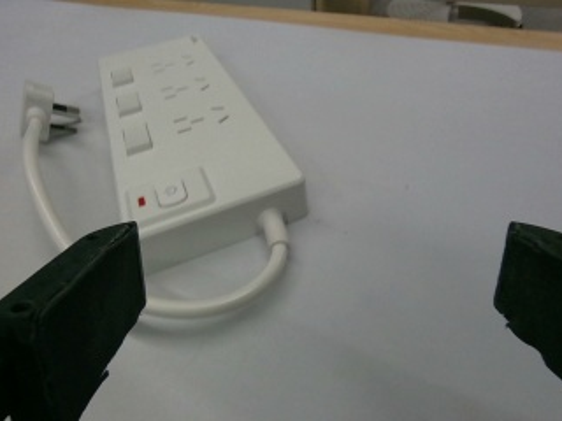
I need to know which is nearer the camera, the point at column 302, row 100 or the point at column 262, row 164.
The point at column 262, row 164.

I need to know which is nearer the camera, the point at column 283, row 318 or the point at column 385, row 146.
The point at column 283, row 318.

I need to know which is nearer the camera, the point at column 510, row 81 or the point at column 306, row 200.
The point at column 306, row 200.

